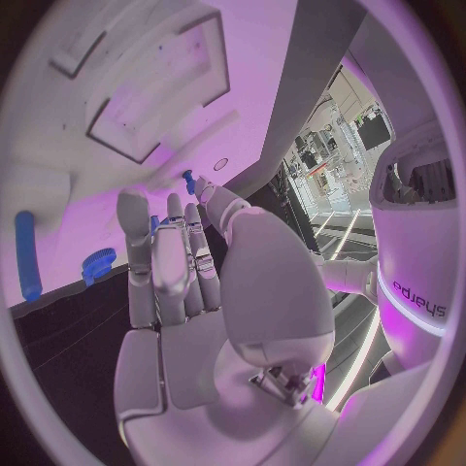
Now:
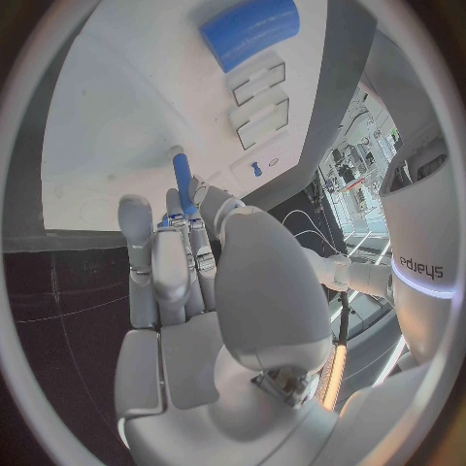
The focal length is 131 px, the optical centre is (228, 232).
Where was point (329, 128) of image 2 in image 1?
[303, 111]
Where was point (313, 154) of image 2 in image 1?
[279, 146]
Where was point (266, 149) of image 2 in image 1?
[205, 149]
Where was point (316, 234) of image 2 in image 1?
hidden
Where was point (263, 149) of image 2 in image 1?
[199, 150]
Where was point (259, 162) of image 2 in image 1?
[198, 169]
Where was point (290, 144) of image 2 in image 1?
[247, 134]
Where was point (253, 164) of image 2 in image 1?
[187, 175]
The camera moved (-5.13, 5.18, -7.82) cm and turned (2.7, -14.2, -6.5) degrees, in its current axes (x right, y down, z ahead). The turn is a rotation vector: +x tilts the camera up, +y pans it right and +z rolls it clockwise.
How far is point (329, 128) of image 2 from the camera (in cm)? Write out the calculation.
Match in image 1: (303, 111)
Lens distortion: too large to triangulate
Estimated depth: about 21.1 cm
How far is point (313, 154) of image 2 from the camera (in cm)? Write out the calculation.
Match in image 1: (279, 146)
Lens distortion: too large to triangulate
Estimated depth: about 30.5 cm
